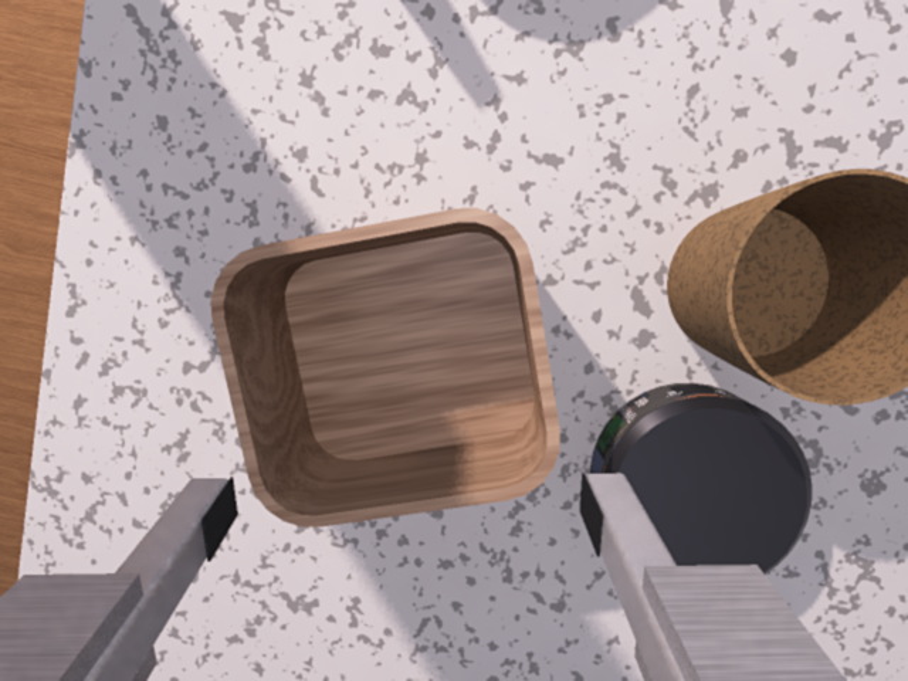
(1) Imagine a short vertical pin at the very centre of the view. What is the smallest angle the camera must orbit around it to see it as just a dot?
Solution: Roughly 8 deg.
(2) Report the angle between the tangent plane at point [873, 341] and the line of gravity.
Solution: Roughly 3 deg.
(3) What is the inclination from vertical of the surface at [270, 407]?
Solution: Roughly 0 deg.
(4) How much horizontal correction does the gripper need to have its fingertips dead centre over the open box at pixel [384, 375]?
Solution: Roughly 2.5 cm.
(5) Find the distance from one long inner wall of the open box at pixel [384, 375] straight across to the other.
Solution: Roughly 9.6 cm.
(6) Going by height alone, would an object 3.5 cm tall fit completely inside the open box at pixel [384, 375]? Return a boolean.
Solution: True
